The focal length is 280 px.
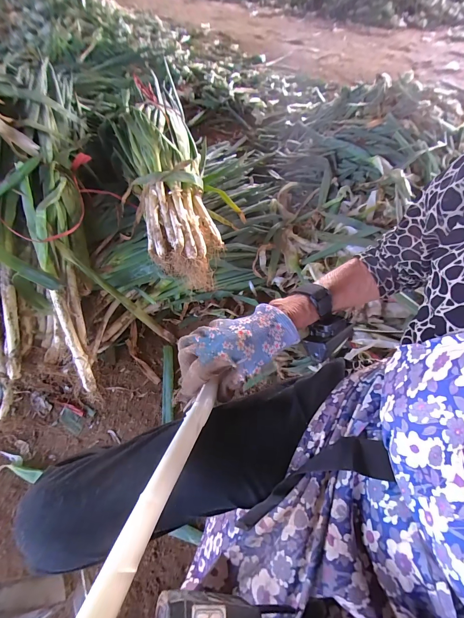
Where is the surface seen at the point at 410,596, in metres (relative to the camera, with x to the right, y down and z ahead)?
(0.136, 0.220, 0.213)

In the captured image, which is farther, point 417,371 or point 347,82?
point 347,82

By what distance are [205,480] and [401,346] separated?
0.749 ft

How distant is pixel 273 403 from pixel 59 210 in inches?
28.33

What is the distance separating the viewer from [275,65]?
2.07 metres

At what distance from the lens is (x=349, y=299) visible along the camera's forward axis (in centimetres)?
35.6

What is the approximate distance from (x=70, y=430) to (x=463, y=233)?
861 millimetres

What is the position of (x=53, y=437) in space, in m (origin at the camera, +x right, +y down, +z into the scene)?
(-0.455, 0.327, 0.711)

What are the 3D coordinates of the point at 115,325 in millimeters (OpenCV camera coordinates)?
(-340, 48, 810)

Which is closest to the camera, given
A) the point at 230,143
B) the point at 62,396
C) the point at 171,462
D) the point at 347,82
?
the point at 171,462

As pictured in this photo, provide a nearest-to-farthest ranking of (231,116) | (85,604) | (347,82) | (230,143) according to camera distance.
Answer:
1. (85,604)
2. (230,143)
3. (231,116)
4. (347,82)

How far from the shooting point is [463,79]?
6.318ft

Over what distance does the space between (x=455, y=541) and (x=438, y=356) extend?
117 mm

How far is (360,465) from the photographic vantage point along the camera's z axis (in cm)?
24.5

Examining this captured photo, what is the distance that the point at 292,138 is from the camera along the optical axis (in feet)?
4.50

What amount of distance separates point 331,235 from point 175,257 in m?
0.54

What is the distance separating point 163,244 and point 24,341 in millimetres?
428

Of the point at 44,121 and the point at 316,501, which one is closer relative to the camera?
the point at 316,501

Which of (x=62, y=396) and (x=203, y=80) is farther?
(x=203, y=80)

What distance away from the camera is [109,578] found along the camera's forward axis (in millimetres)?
189

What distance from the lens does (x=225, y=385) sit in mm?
319

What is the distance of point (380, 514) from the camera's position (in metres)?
0.23

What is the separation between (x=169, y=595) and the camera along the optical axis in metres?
0.18
